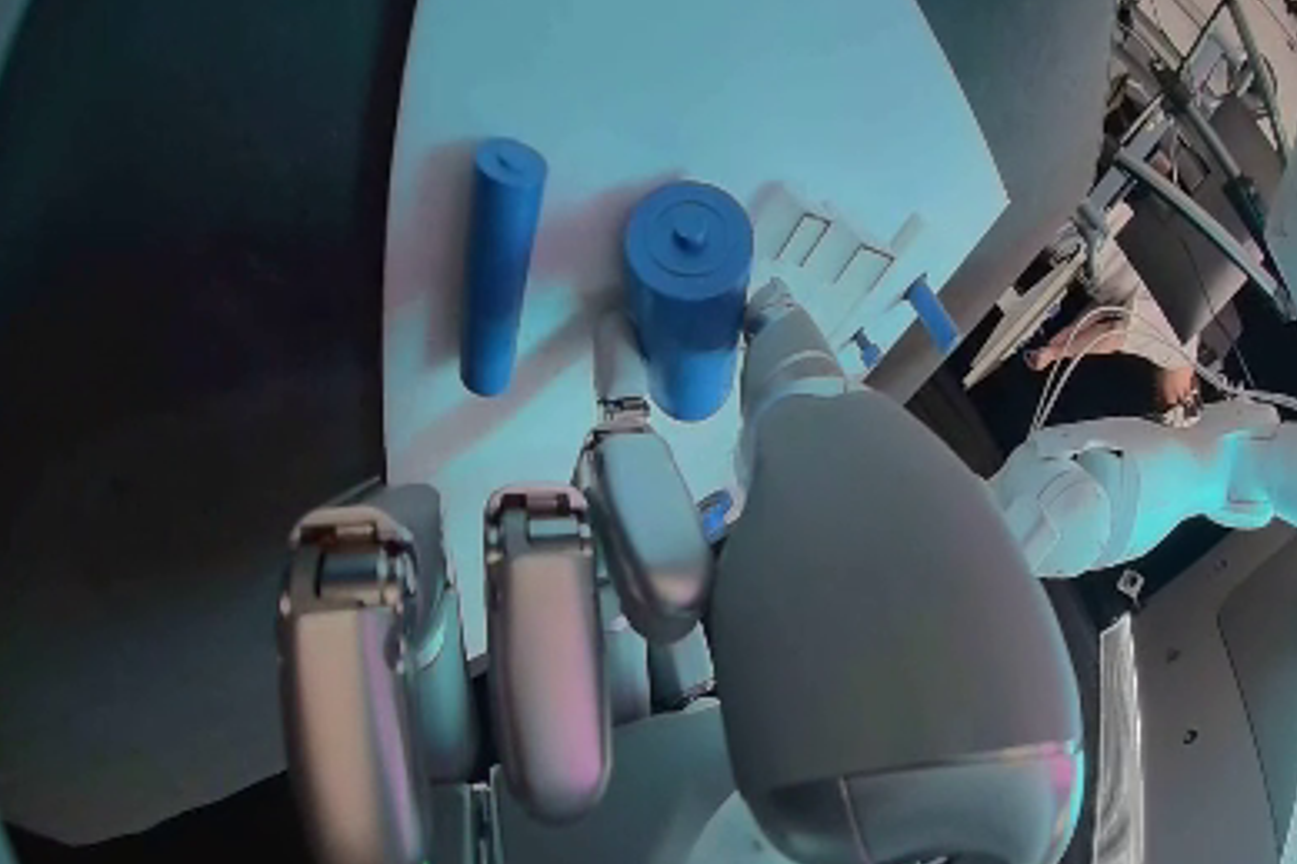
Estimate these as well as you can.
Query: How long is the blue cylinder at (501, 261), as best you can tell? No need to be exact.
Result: 0.05 metres.
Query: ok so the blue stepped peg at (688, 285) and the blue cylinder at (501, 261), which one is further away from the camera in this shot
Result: The blue stepped peg.
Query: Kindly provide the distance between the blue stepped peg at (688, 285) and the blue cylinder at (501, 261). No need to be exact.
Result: 0.04 metres.
